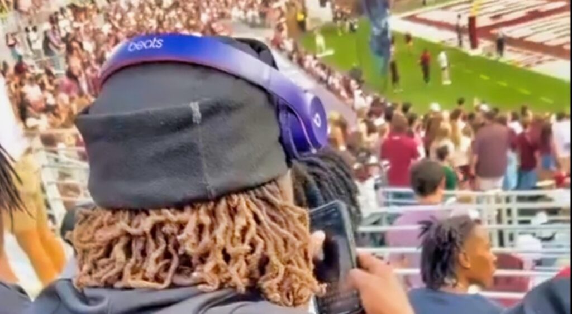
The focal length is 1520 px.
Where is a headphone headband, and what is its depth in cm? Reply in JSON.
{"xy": [228, 65], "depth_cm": 137.1}
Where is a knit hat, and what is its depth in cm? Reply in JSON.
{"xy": [181, 134], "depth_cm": 135.3}
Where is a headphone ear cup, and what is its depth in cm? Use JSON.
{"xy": [286, 134], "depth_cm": 141.0}
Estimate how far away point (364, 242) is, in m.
1.87
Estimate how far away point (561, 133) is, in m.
1.72
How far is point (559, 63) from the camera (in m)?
1.70
